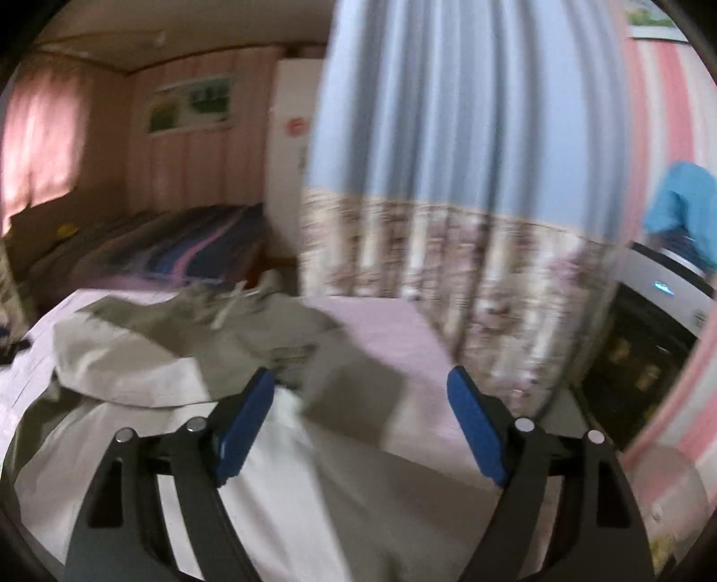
Question: Say how far the surface at (x=328, y=456) is from the jacket at (x=189, y=358).
1: 24 centimeters
2: 11 centimeters
3: 16 centimeters
Answer: 1

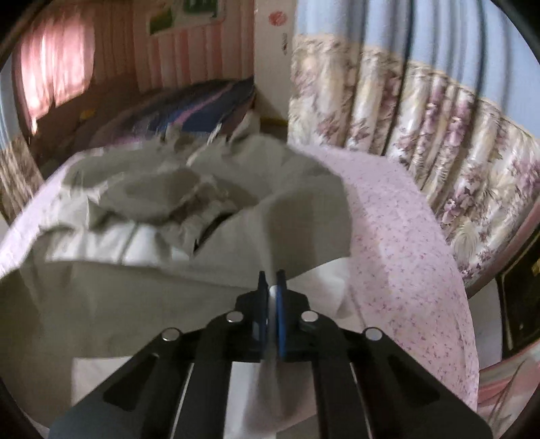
Question: Say how far the pink flowered sheet at (x=405, y=220) is from the jacket at (x=169, y=270).
1: 49 centimeters
2: 31 centimeters
Answer: 2

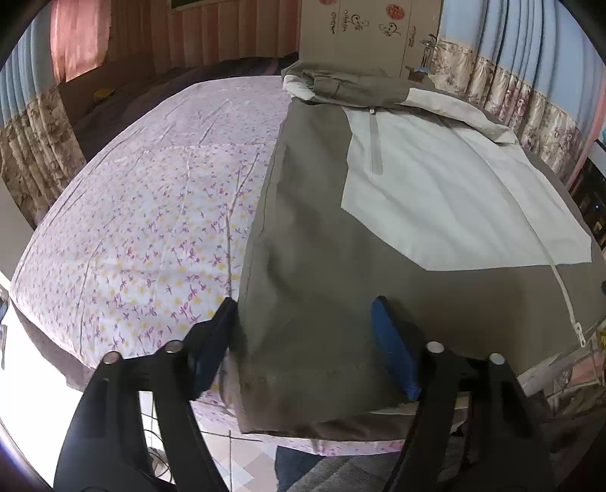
Question: Say how far the pink flowered sheet at (x=151, y=226) is from the large jacket at (x=341, y=246).
1: 8 centimeters
2: 4 centimeters
3: 15 centimeters
Answer: 3

